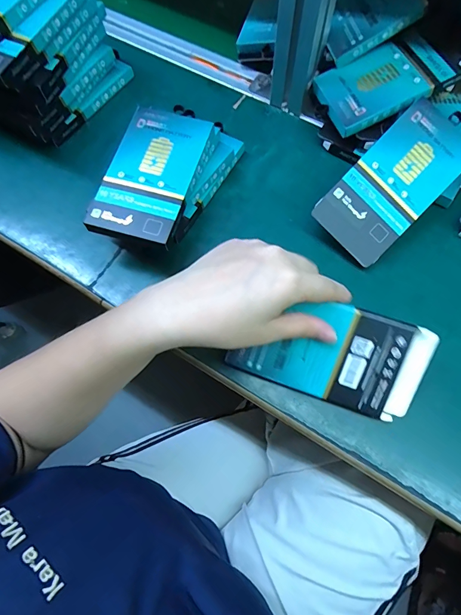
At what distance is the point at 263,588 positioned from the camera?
364mm

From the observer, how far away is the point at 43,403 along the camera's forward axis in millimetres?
275

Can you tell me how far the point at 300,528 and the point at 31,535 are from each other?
0.908 feet

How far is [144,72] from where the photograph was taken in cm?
42.9

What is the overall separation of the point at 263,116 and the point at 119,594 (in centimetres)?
45.1

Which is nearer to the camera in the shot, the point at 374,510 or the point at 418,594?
the point at 374,510

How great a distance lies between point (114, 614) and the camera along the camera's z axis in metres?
0.19

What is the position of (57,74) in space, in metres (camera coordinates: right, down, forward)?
(-0.177, -0.237, 0.359)

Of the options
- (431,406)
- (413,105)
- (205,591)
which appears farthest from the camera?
(413,105)

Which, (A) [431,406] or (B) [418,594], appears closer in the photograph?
(A) [431,406]

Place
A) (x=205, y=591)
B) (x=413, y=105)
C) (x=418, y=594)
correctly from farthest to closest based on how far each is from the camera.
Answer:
(x=418, y=594)
(x=413, y=105)
(x=205, y=591)

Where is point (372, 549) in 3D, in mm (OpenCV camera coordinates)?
(140, 238, 347)

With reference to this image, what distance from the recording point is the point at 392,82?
34.6 centimetres

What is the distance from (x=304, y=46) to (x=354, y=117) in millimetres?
82

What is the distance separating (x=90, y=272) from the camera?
34.4 cm

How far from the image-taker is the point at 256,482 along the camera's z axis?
452 millimetres

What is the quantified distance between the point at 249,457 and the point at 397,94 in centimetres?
43.7

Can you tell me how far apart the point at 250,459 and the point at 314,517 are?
109 mm

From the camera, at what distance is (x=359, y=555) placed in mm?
348

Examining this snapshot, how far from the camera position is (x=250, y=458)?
17.87 inches

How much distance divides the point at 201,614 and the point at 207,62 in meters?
0.55

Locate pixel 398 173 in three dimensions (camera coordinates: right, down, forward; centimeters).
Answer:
(15.7, -12.6, 33.0)

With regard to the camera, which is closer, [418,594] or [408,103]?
[408,103]
